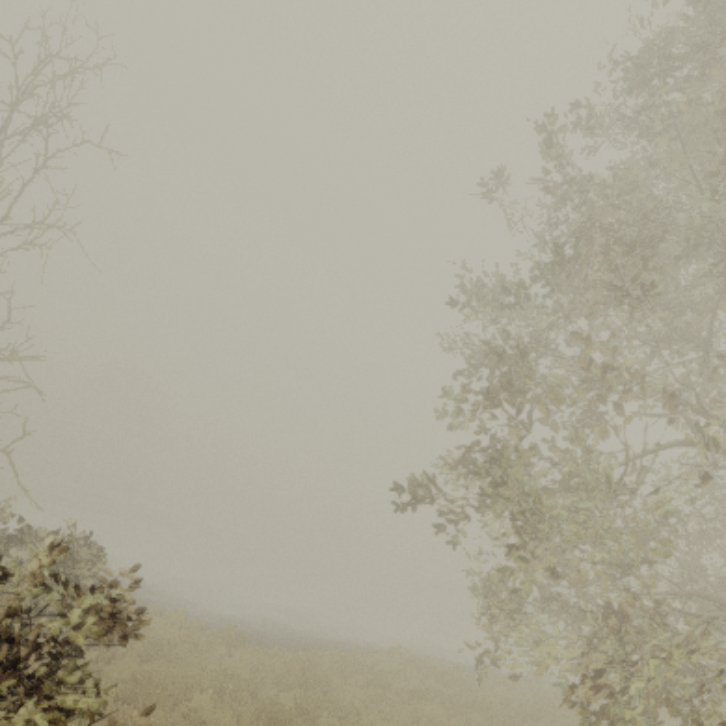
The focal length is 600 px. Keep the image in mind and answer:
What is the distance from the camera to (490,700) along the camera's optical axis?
46.0 feet

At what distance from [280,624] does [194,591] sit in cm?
488

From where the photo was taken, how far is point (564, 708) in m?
14.8

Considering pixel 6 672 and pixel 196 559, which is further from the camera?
pixel 196 559

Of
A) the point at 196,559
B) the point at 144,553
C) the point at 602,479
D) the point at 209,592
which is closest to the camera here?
the point at 602,479

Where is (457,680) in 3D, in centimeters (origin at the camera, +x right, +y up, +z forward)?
(235, -814, 1489)

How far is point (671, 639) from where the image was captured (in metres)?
6.27

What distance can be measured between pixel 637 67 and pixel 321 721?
11.5 meters

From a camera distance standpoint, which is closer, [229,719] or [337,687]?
[229,719]

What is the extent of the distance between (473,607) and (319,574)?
1338 cm

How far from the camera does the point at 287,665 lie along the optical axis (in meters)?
12.8

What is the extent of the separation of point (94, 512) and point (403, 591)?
29.5 metres

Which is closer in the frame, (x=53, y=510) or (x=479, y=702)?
(x=479, y=702)

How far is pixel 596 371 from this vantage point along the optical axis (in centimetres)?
875

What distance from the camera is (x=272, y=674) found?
1172 centimetres

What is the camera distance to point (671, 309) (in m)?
11.3

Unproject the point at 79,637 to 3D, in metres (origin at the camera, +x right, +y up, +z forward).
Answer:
(-2.12, -2.05, 4.18)

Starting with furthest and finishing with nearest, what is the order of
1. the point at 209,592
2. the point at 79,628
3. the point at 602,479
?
the point at 209,592 > the point at 602,479 > the point at 79,628

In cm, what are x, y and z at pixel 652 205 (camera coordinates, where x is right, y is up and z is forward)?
(468, 252, 1023)

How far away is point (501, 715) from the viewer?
12309mm
